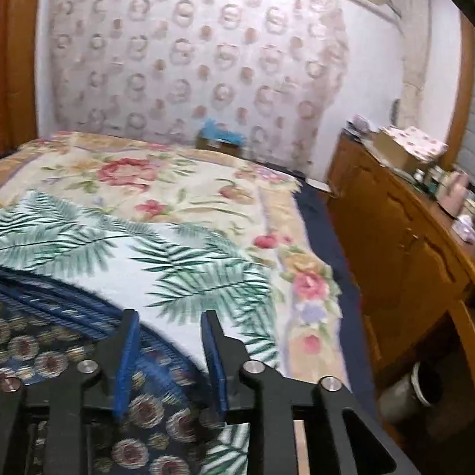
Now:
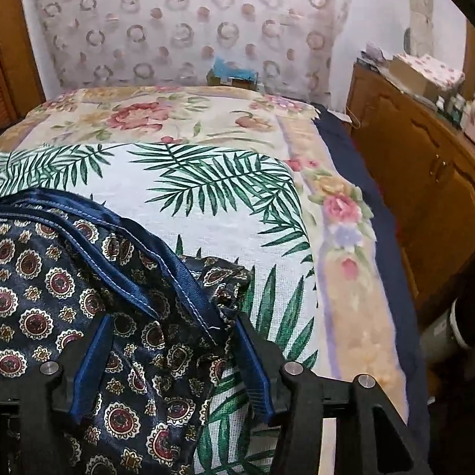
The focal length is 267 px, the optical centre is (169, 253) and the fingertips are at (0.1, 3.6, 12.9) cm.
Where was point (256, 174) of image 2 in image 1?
[240, 285]
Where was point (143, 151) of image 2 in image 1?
[143, 248]
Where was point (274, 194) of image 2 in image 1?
[254, 307]
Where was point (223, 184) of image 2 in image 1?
[210, 294]
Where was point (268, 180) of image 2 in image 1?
[250, 292]
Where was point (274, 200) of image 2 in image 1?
[254, 314]
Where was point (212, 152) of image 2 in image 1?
[204, 257]
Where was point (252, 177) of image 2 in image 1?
[236, 288]
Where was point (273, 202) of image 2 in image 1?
[252, 316]
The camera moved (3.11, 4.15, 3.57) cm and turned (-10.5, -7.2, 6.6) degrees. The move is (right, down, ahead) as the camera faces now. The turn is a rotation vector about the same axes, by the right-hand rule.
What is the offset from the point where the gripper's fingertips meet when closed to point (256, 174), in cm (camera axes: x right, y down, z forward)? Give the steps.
Same point in image 1: (240, 285)
Lens distortion: too large to triangulate
Estimated depth ≈ 25.6 cm
Right of the camera ≈ 8.9 cm
Down from the camera ≈ -8.1 cm
From the fingertips = (right, down, depth) - fingertips = (8.9, -8.1, 25.6) - (0.1, 3.6, 12.9) = (8.8, -11.7, 12.7) cm
Between the fingers? no
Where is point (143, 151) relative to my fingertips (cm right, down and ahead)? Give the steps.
Same point in image 1: (143, 248)
Lens distortion: too large to triangulate
Estimated depth ≈ 27.7 cm
Right of the camera ≈ -2.8 cm
Down from the camera ≈ -11.2 cm
From the fingertips = (right, down, depth) - fingertips = (-2.8, -11.2, 27.7) - (0.1, 3.6, 12.9) = (-2.9, -14.8, 14.8) cm
Between the fingers? no
